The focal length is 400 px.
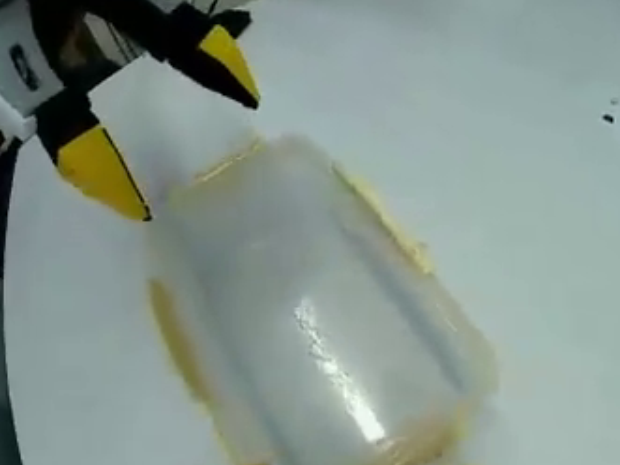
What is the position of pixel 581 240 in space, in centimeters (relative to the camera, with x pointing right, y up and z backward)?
(18.2, -0.1, -22.1)

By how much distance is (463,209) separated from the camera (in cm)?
25.5

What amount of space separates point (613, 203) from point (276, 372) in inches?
10.53

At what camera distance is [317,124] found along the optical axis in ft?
1.097

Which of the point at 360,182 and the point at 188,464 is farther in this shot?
the point at 360,182

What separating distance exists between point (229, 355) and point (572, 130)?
32.2 cm

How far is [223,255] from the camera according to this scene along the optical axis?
0.914 feet

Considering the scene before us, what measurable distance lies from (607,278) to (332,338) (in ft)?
0.607

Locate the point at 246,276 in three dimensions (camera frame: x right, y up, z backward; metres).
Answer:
(-0.043, -0.029, -0.264)

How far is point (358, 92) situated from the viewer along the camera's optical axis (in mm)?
349

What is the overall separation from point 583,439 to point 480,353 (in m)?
0.082

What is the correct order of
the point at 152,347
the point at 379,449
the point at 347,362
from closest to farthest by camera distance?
the point at 379,449, the point at 347,362, the point at 152,347

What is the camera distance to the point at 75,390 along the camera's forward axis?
0.247 m

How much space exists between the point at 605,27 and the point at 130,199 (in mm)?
578

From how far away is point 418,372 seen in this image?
0.203 meters

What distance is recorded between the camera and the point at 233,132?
0.356m

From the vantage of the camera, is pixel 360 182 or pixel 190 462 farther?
pixel 360 182

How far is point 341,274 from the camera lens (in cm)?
24.8

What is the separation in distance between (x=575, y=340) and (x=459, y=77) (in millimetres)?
259

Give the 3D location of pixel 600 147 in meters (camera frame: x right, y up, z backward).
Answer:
(0.238, 0.080, -0.261)

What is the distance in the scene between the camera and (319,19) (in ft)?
1.507

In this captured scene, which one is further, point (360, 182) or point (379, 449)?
point (360, 182)

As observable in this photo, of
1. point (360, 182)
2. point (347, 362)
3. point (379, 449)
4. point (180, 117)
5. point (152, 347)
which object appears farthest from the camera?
point (180, 117)
